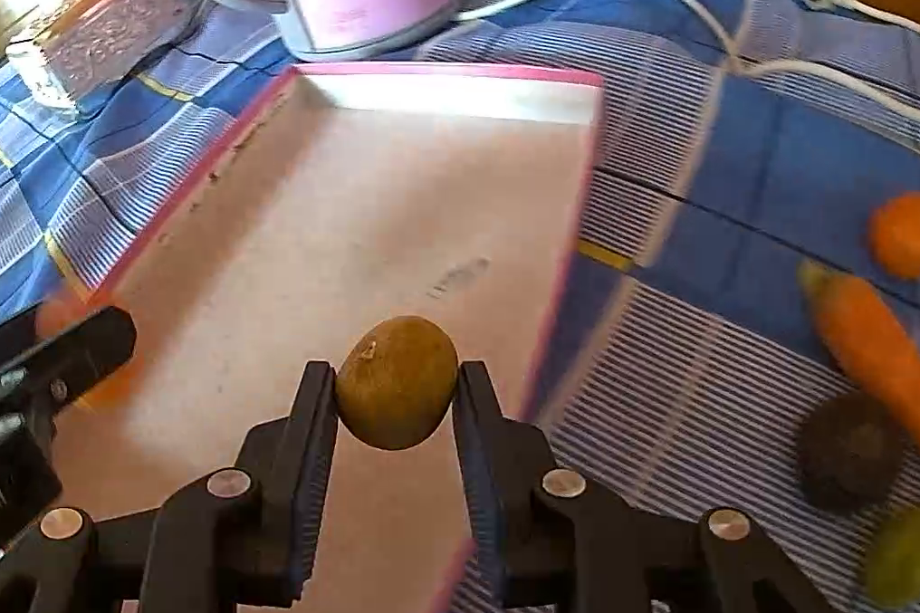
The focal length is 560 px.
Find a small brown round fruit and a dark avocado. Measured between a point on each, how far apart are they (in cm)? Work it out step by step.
Small brown round fruit: pixel (395, 382), depth ≈ 10.4 cm
Dark avocado: pixel (848, 448), depth ≈ 11.9 cm
Offset across the image ≈ 14.6 cm
Depth offset = 11.9 − 10.4 = 1.5 cm
Straight-line distance = √(offset across the image² + depth offset²) = √(14.6² + 1.5²) = 14.7 cm
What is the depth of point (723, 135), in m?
0.239
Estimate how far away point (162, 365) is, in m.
0.222
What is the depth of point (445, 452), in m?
0.171
